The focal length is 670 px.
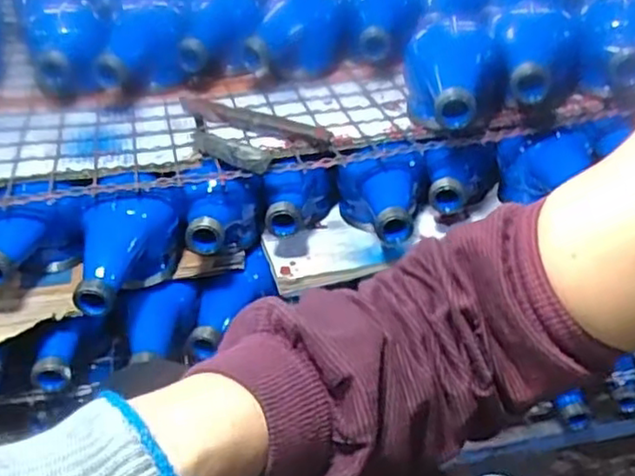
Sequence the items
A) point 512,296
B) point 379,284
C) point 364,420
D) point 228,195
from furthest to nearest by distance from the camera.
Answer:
point 228,195
point 379,284
point 512,296
point 364,420

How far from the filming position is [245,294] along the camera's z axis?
24.84 inches

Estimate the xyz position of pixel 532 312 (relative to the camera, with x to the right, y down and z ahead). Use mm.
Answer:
(94, 32, 302)

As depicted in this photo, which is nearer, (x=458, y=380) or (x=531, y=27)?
(x=458, y=380)

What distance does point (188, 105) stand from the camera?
669 millimetres

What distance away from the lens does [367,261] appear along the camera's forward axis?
2.002ft

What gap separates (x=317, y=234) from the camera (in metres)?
0.638

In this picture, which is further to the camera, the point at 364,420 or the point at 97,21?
the point at 97,21

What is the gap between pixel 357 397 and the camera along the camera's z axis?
273 millimetres

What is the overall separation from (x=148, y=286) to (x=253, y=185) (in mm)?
128

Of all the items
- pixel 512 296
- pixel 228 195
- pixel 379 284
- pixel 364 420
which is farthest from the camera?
pixel 228 195

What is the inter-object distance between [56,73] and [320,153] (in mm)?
259

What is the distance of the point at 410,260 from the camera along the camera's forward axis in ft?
1.139

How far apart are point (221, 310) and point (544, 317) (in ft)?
1.247

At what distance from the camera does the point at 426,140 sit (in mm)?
607

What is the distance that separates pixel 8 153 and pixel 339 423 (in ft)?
1.496

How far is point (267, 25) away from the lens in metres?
0.650

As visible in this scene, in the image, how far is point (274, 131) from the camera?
60.7cm

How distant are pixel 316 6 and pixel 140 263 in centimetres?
34.0

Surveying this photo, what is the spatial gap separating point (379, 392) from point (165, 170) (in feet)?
1.183

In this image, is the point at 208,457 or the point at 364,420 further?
the point at 364,420

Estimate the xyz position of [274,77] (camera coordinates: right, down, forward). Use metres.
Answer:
(-0.047, -0.171, 0.704)

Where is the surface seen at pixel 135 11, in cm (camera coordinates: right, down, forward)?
(-18.9, -23.5, 67.5)
